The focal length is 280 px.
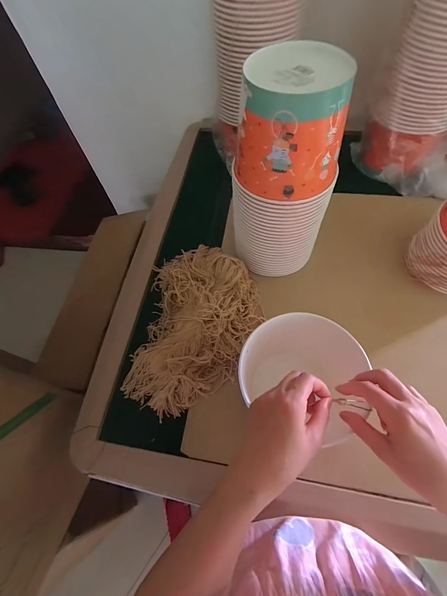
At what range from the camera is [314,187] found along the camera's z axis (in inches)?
15.33

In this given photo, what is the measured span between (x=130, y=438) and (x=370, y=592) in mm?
353

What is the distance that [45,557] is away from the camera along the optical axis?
580 mm

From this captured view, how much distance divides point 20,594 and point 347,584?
2.112 feet

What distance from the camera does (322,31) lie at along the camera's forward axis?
0.64 meters

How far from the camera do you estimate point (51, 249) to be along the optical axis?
209.5 centimetres

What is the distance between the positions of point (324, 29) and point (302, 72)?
493mm

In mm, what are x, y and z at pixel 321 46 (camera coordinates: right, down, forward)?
(122, -312, 341)

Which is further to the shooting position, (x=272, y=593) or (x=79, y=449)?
(x=79, y=449)

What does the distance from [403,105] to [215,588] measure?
764mm

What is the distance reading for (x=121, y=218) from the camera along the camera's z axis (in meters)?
1.15

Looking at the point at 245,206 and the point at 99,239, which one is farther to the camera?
the point at 99,239

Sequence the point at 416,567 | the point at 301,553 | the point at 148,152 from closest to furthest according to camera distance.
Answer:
the point at 301,553 → the point at 416,567 → the point at 148,152

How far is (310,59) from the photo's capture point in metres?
0.34

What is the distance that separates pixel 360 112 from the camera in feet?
2.29

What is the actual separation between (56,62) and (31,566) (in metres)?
1.26

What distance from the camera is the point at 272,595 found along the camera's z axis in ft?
0.84

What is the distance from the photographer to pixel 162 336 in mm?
504

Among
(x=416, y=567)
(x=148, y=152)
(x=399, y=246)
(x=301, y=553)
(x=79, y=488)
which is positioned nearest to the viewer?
(x=301, y=553)

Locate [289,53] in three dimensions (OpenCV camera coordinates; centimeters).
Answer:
(8.2, -30.4, 34.2)

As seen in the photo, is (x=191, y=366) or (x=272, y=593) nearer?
(x=272, y=593)

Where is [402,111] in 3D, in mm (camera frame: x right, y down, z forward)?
(339, -352, 522)

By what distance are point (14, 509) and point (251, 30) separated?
90.8 centimetres
